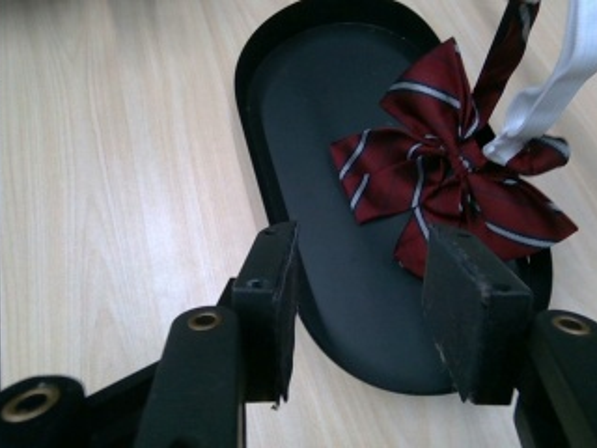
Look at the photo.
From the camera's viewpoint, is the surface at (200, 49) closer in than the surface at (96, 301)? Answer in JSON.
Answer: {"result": false}
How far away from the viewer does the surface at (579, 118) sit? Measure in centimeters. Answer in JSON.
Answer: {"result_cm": 28.7}
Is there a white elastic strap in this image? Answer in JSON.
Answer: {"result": true}
